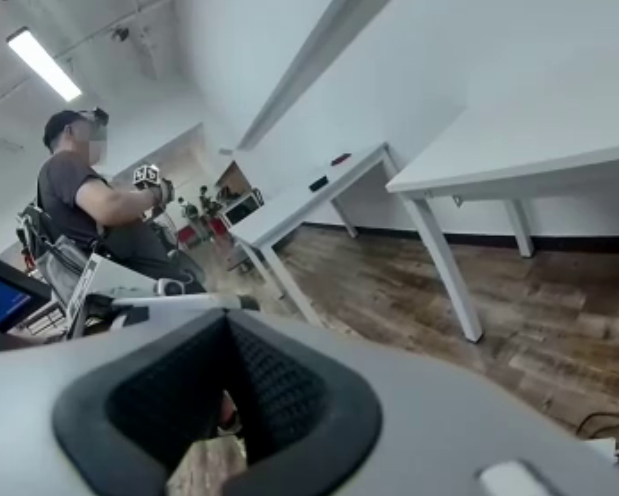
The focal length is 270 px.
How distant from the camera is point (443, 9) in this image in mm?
757

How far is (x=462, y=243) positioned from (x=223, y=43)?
90.97 inches

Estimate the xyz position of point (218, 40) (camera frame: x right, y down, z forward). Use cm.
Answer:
(-69.5, -176.8, 175.7)

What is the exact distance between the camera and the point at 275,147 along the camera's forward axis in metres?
2.830

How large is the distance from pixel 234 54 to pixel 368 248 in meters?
1.950

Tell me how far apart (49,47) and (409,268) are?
3.636 meters

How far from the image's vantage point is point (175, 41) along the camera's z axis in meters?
2.397

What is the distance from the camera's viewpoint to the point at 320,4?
3.052 feet

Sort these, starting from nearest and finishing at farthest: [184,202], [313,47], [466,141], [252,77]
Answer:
[466,141] < [313,47] < [252,77] < [184,202]

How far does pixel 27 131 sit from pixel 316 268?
165.07 inches

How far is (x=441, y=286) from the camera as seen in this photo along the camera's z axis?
1.477 metres

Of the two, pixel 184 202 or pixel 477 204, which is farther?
pixel 184 202

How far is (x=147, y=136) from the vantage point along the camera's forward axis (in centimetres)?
306.0

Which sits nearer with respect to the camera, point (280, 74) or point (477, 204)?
point (477, 204)

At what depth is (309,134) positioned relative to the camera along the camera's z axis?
2138mm

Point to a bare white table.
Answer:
[580,132]

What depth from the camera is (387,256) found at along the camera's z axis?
2.033 m

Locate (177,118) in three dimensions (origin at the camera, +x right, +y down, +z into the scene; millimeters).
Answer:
(-1831, -1815, 3184)
